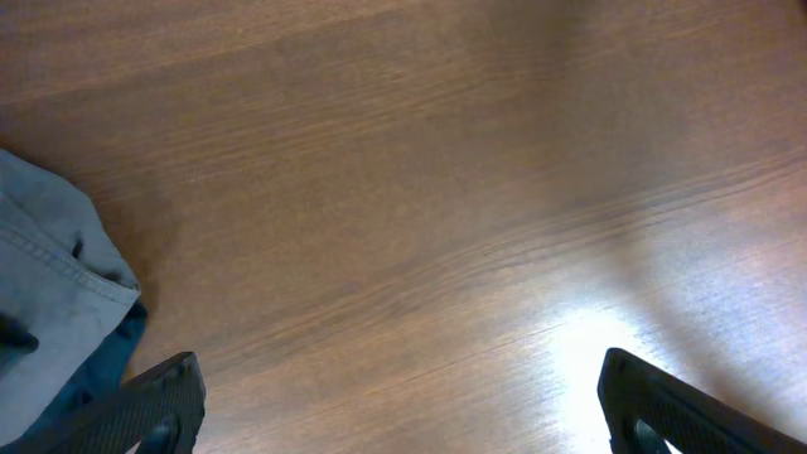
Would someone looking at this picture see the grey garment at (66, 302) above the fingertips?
Yes.
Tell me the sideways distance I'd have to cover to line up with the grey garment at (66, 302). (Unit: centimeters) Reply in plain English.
Lining my fingers up with the grey garment at (66, 302) takes a sideways move of 23.7 cm left.
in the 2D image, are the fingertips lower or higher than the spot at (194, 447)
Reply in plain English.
In the 2D image, the fingertips appear higher than the spot at (194, 447).
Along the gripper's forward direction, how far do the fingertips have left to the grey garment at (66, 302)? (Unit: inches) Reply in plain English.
The approach-axis offset between the TCP and the grey garment at (66, 302) is 6.3 in.
